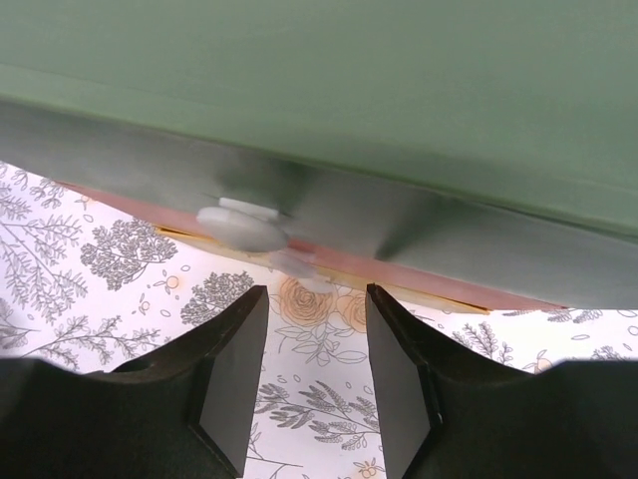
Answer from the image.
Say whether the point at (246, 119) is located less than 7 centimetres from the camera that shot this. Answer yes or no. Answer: Yes.
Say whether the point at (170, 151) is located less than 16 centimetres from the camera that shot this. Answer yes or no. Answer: Yes.
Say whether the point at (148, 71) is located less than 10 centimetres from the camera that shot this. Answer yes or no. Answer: Yes.
